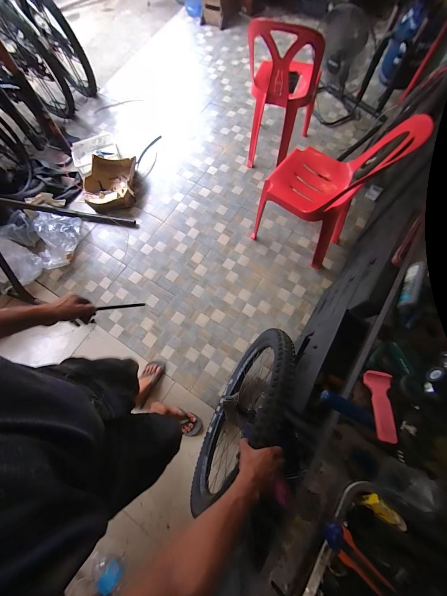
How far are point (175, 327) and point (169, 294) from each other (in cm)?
21.3

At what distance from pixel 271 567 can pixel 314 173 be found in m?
1.453

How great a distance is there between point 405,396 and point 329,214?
3.059ft

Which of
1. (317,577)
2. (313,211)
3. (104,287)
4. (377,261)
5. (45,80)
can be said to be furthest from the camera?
(45,80)

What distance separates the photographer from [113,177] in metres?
1.714

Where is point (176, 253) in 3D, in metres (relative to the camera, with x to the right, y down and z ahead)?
(-0.312, -0.298, 1.561)

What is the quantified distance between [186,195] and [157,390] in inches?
51.47

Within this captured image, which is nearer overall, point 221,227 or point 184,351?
point 184,351

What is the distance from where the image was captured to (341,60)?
63.00 inches

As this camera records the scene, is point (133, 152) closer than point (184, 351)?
No

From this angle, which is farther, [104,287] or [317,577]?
[104,287]

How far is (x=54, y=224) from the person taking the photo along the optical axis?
149.6 cm

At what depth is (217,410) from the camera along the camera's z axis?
46.50 inches

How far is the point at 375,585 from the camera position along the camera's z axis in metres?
0.305

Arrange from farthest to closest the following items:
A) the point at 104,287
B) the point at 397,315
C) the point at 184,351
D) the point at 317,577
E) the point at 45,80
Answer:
the point at 45,80, the point at 104,287, the point at 184,351, the point at 397,315, the point at 317,577

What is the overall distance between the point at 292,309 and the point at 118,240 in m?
1.232

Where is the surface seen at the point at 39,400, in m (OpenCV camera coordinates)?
(-0.204, 0.113, 0.261)

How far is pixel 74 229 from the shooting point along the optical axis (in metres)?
1.555

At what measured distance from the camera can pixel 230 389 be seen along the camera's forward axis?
122.6 cm

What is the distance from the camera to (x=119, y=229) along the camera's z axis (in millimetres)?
1633

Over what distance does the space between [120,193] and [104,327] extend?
3.058 ft

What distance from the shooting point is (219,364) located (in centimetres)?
131.4

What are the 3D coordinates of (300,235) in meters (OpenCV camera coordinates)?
(0.518, -0.417, 1.580)
